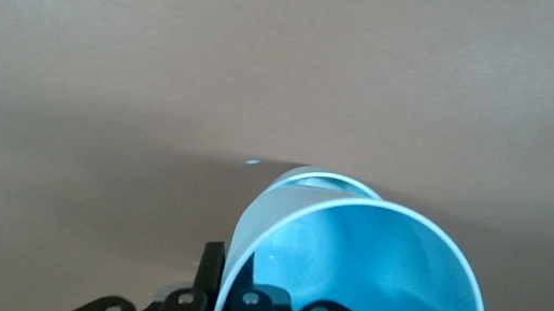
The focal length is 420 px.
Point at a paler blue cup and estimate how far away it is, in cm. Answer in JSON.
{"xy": [322, 238], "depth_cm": 20.7}
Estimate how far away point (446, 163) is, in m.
0.266
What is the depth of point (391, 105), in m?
0.266
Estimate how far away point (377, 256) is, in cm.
17.4
